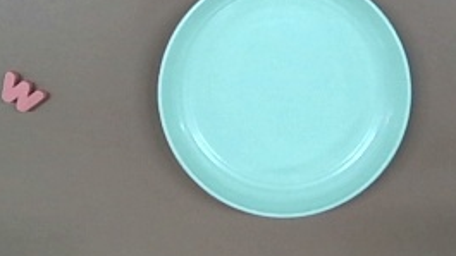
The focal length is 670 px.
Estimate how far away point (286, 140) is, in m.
0.55
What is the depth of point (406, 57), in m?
0.54
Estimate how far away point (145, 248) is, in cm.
56.9
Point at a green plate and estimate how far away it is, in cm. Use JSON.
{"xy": [283, 91], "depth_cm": 54.4}
